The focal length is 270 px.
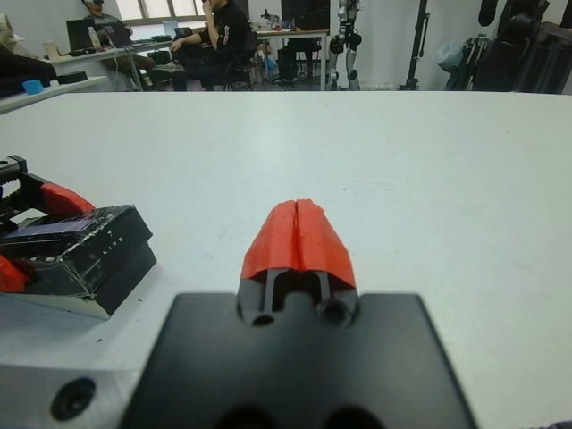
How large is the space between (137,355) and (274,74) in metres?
3.773

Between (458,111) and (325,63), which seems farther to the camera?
(325,63)

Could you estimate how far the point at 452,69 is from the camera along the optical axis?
7.997 feet

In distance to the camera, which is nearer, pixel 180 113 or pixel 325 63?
pixel 180 113

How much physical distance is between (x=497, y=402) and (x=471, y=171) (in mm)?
240

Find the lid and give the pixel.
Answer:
(85,236)

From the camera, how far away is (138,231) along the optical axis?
0.552 feet

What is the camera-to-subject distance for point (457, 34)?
2.538 m

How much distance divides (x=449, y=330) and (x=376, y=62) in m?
3.368

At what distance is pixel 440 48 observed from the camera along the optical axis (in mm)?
2529

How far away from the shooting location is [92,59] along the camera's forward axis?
208.0 cm

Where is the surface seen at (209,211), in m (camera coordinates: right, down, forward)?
(-0.076, -0.018, 0.238)

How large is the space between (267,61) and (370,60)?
4.024 feet

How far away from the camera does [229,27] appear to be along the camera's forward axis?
6.912ft

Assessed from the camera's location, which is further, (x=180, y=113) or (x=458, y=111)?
(x=180, y=113)

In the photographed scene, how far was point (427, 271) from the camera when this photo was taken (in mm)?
171

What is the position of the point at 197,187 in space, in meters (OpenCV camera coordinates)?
(-0.101, -0.046, 0.276)

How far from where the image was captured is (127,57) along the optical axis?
2.488 meters
